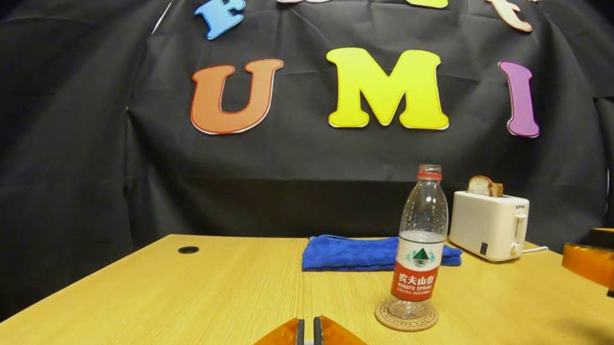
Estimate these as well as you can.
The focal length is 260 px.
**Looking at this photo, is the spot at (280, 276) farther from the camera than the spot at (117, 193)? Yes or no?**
No

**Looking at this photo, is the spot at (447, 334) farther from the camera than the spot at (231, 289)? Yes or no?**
No

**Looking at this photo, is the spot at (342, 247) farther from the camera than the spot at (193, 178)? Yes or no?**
No

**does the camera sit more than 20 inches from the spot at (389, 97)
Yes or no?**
Yes

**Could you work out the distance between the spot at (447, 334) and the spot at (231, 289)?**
13.1 inches

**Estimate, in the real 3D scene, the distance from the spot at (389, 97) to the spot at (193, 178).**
25.0 inches

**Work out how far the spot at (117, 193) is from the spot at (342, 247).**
29.4 inches

